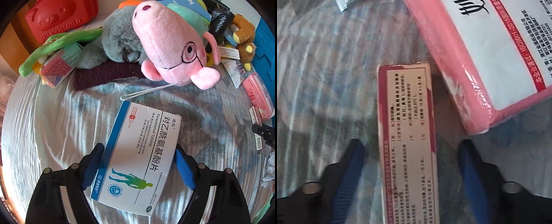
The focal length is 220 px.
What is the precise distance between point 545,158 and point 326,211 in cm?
13.0

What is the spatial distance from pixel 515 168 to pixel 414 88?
0.082 m

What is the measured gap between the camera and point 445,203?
4.86 inches

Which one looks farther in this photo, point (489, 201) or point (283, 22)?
point (283, 22)

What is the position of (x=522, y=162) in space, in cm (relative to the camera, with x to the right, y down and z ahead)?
(6.8, 3.3, 12.8)

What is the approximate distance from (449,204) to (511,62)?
0.280 feet

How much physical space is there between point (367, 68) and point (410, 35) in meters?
0.034

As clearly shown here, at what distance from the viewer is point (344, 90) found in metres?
0.131

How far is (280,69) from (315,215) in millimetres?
105

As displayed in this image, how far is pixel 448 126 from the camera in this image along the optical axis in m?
0.131

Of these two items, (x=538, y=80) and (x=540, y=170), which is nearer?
(x=538, y=80)

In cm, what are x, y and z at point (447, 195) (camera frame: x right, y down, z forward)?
(1.9, 4.9, 12.4)

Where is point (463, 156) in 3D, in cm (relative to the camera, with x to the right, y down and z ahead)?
(2.4, 2.2, 10.9)

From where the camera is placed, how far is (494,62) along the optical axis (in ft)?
0.291

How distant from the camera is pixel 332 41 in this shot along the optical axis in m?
0.134

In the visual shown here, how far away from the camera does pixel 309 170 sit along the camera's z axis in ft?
0.405

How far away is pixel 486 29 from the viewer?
0.091 m

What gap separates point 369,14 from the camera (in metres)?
0.138

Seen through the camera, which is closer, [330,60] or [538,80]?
[538,80]

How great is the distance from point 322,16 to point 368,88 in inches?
2.48

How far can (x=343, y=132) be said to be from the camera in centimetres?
12.8
